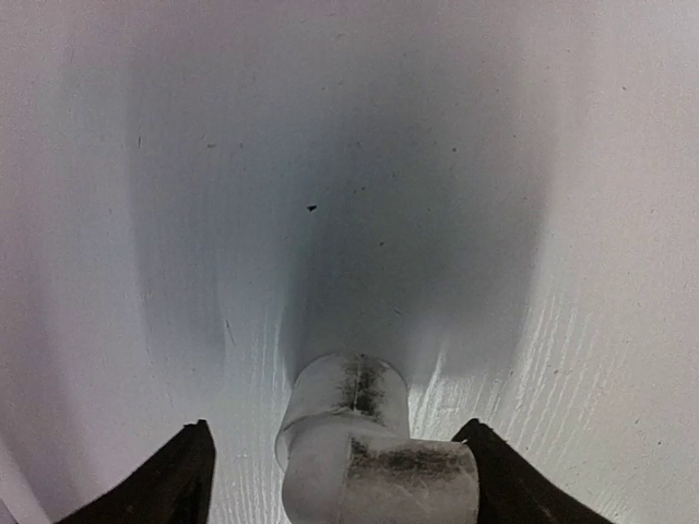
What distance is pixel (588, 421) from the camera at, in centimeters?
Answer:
approximately 11.3 cm
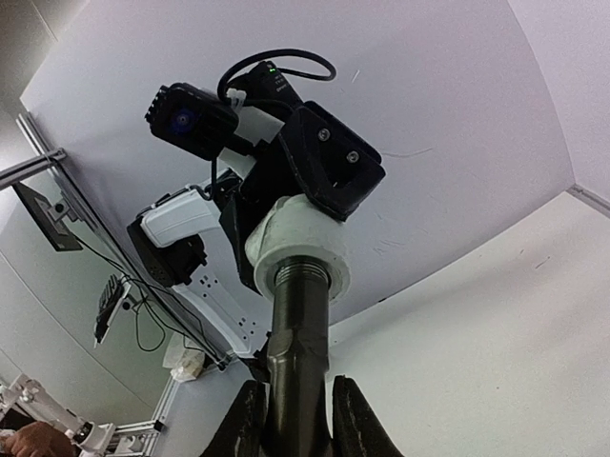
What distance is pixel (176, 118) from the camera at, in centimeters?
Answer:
approximately 18.1 cm
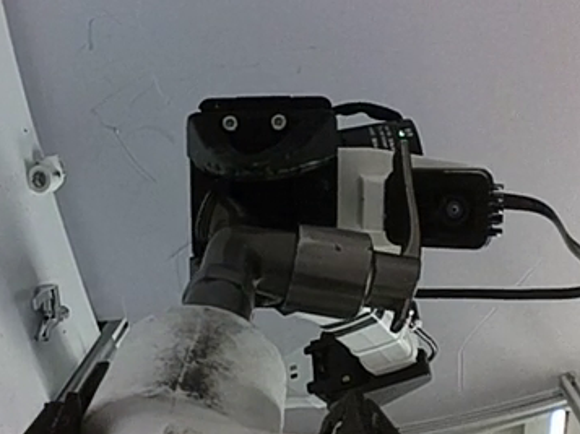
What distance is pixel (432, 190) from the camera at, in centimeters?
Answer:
approximately 25.2 cm
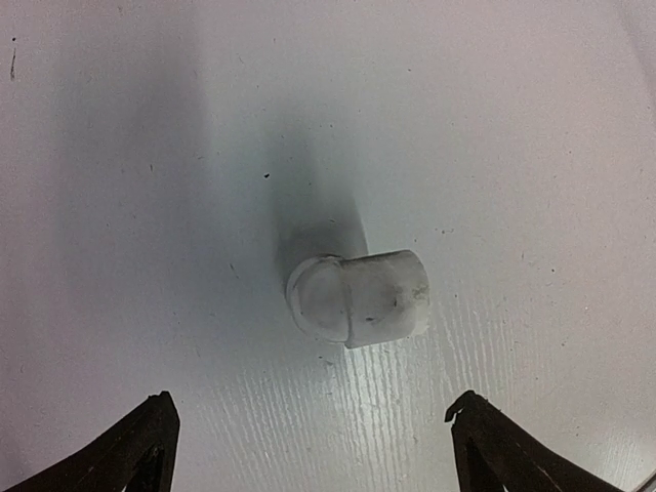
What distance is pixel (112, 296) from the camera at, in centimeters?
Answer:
approximately 15.7 cm
